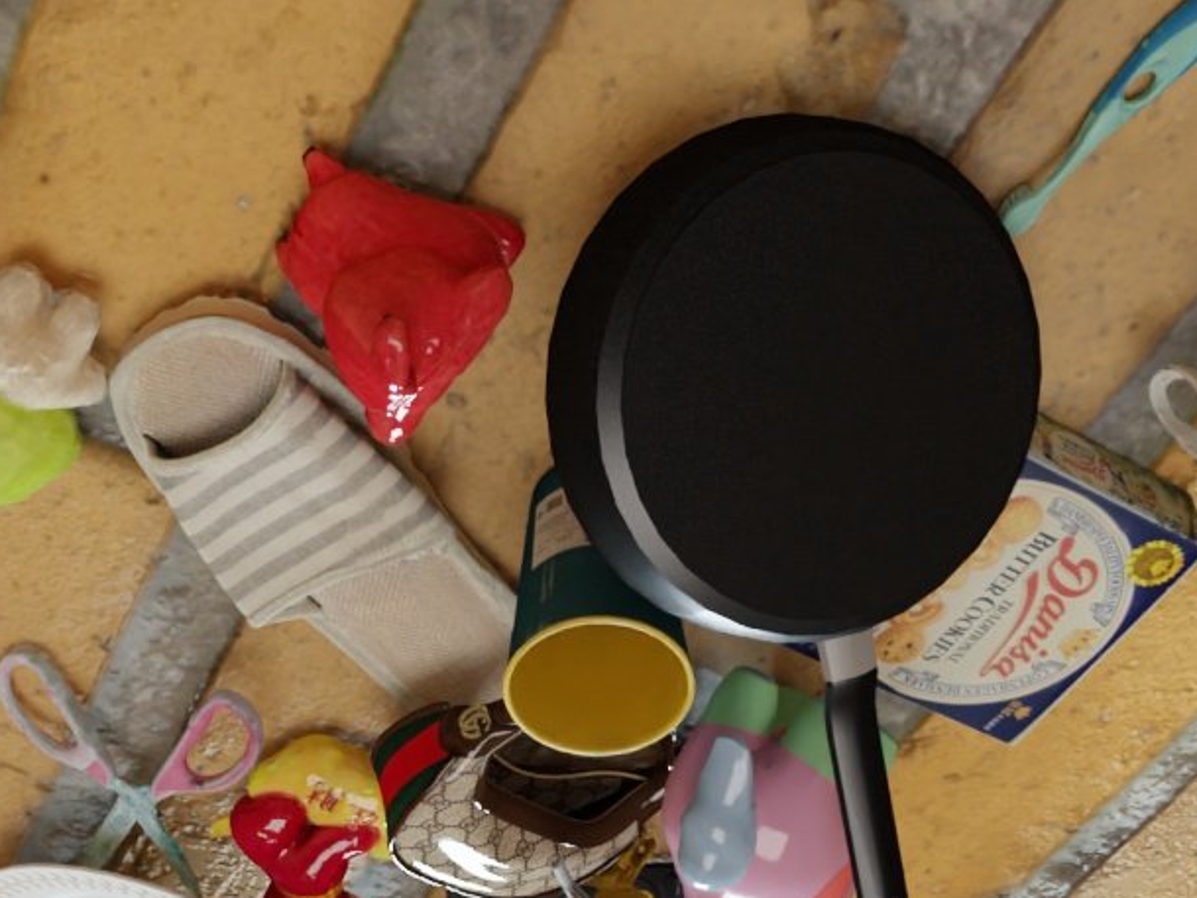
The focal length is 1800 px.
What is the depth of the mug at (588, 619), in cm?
77.4
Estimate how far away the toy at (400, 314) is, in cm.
67.9
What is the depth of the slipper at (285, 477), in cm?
80.5
